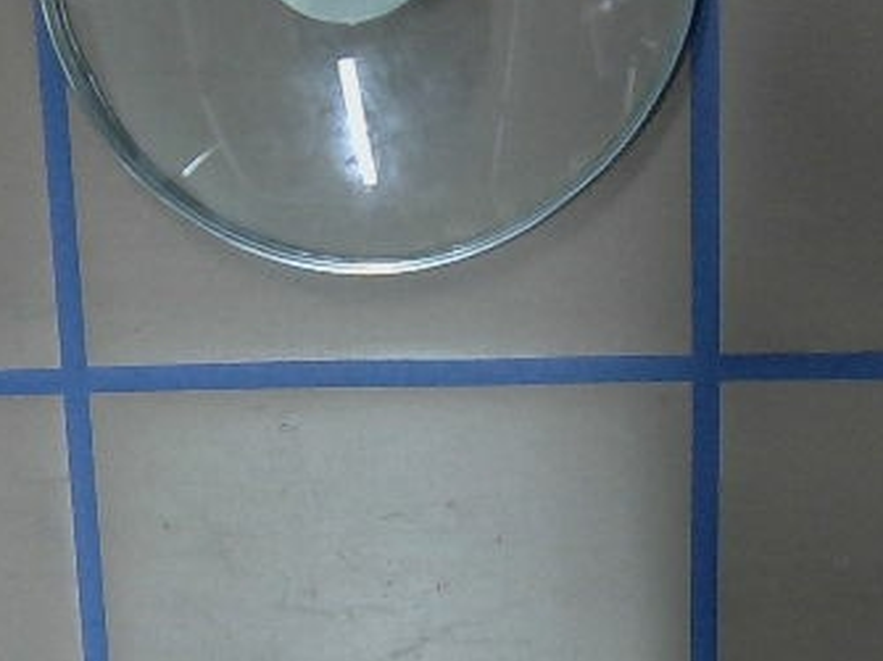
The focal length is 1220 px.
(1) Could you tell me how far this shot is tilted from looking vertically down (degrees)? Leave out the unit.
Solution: 8
